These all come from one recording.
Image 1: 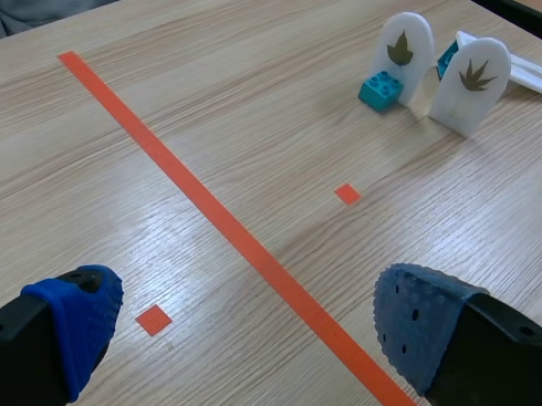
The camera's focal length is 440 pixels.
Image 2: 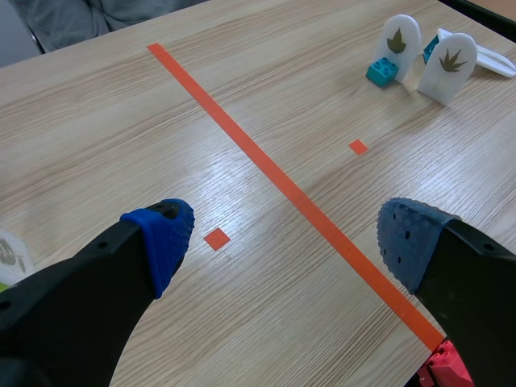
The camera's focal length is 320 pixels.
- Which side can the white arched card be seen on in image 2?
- right
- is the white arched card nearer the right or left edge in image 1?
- right
